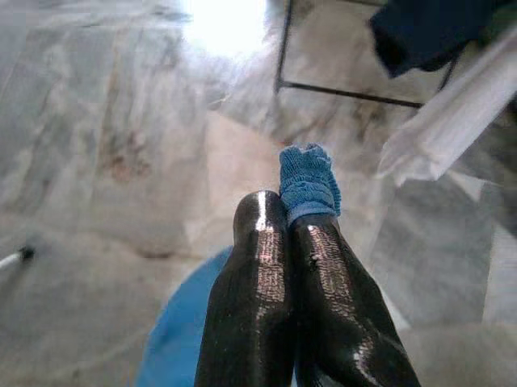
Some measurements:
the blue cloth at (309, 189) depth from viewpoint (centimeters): 8.9
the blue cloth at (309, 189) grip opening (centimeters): 1.6
